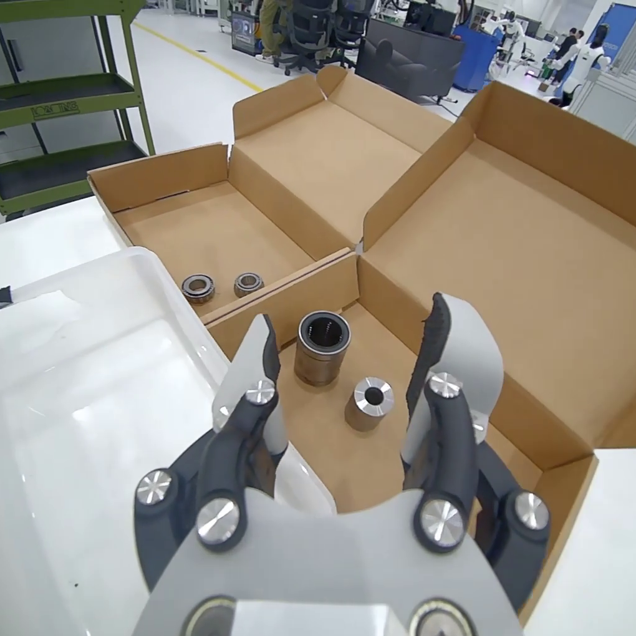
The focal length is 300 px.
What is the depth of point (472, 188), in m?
0.335
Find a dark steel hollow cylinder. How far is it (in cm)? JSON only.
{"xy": [322, 350], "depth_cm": 26.8}
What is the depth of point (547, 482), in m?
0.275
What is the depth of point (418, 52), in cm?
243.6
